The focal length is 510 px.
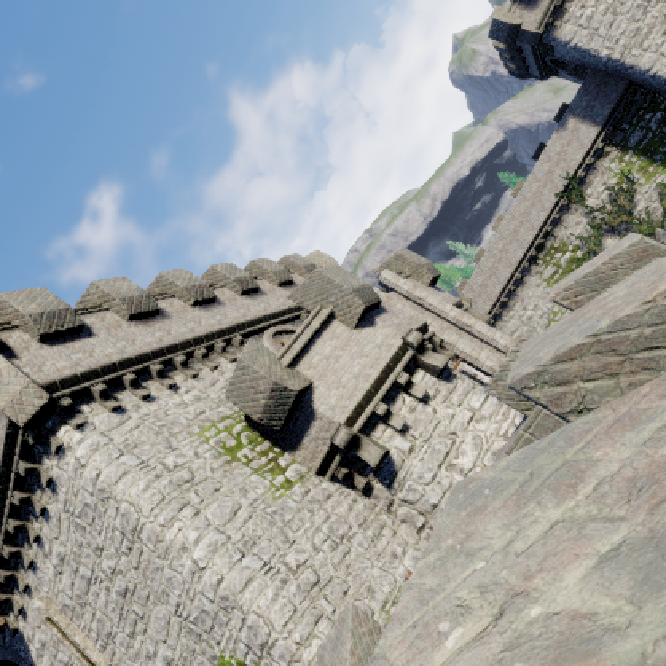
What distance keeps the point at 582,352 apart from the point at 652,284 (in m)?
0.65

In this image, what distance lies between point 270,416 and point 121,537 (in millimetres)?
4452

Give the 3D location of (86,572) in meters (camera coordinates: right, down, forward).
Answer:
(-5.98, 5.83, 11.89)

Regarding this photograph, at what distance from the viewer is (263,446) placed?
13697mm

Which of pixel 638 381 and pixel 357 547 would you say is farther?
pixel 357 547

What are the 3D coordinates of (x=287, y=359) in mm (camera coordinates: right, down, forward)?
(-1257, 742, 13751)

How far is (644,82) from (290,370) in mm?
32974

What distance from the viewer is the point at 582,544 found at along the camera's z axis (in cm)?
125

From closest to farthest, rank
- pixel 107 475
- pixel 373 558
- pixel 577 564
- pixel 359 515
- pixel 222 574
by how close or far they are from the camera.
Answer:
pixel 577 564 → pixel 222 574 → pixel 107 475 → pixel 373 558 → pixel 359 515

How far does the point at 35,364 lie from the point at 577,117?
1454 inches

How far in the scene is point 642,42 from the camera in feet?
104

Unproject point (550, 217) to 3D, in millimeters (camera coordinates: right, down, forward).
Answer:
(15590, -8232, 37860)

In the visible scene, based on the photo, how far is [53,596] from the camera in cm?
1276

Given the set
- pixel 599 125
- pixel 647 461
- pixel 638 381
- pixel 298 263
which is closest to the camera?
pixel 647 461

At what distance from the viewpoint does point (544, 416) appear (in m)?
9.83

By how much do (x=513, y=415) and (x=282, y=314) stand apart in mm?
10610

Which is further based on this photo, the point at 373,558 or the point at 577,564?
the point at 373,558

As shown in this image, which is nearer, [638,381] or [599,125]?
[638,381]

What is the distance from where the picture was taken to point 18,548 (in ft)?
42.1

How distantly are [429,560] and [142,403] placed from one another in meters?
12.7

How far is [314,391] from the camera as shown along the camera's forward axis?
44.3 ft

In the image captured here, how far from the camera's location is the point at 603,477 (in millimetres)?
1499

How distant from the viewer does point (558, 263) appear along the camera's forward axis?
38.6 meters
